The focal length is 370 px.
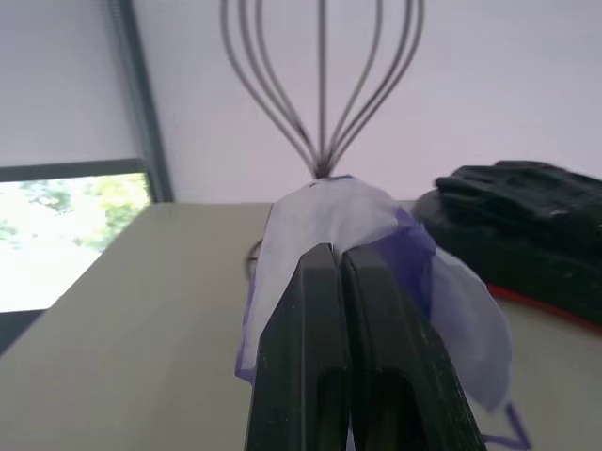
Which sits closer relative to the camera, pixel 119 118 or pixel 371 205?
pixel 371 205

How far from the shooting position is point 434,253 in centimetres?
10.2

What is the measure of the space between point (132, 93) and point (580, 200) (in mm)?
681

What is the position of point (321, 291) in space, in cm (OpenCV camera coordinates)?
(0.4, 1.2, 7.1)

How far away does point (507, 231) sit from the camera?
323mm

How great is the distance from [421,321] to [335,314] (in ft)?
0.052

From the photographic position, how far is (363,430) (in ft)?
0.209

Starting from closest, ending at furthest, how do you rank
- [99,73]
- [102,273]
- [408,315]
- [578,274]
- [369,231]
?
[408,315], [369,231], [578,274], [102,273], [99,73]

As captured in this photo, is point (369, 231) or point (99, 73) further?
point (99, 73)

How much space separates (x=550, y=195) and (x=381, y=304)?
328mm

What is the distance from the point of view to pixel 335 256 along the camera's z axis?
9.1 centimetres

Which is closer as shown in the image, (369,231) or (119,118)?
(369,231)

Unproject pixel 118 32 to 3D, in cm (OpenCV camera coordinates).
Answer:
(-30.1, -32.4, 61.4)

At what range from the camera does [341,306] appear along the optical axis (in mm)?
70

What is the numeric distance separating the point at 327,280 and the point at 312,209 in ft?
0.156

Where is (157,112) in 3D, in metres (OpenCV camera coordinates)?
(-0.263, -0.211, 0.684)

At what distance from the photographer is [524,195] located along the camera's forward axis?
33.1cm

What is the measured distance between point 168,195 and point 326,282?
0.738 metres

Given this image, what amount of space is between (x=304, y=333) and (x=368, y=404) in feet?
0.052

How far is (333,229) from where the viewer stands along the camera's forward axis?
10.3 cm

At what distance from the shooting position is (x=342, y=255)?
8.6 cm

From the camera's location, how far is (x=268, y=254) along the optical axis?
128 mm

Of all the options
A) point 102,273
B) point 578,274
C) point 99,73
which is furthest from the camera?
point 99,73
